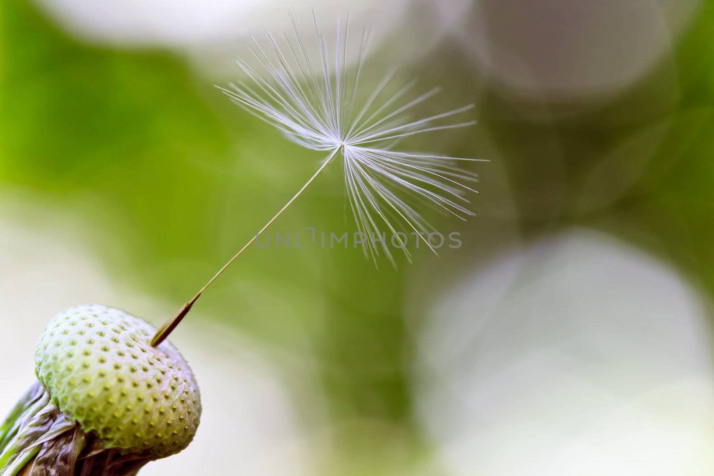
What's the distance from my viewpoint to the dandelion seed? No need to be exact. 2 centimetres.
